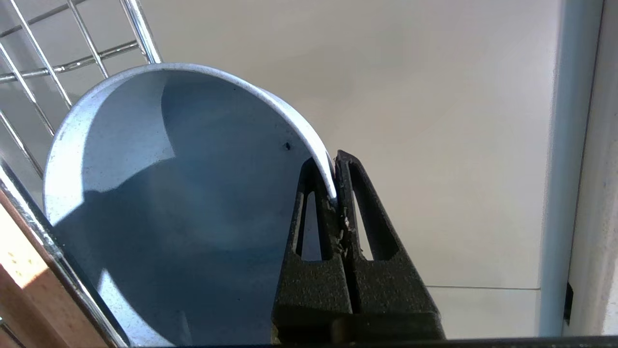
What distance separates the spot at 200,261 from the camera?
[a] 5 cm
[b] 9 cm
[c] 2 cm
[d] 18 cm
[d]
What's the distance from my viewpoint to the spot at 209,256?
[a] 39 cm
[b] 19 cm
[b]
